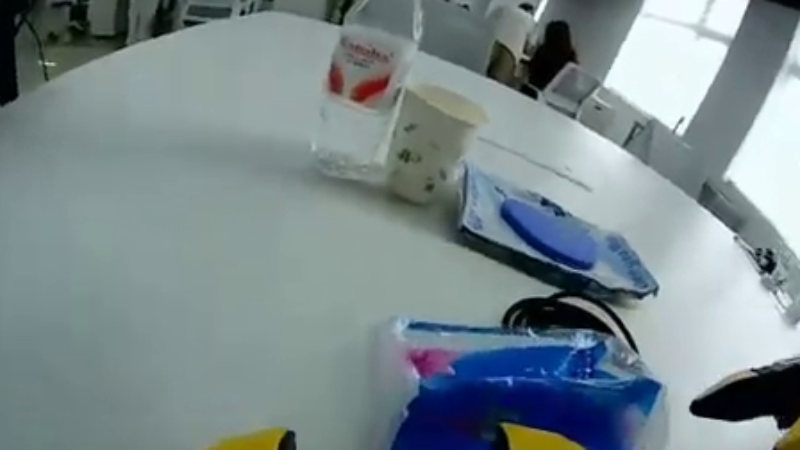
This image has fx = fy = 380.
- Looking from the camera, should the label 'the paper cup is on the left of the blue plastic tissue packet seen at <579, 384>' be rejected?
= no
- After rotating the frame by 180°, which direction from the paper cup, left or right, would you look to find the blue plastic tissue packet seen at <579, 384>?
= left
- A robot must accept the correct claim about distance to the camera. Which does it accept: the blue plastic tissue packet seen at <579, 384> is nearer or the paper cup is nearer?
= the blue plastic tissue packet is nearer
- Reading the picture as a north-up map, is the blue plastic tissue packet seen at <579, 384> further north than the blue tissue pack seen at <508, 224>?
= no
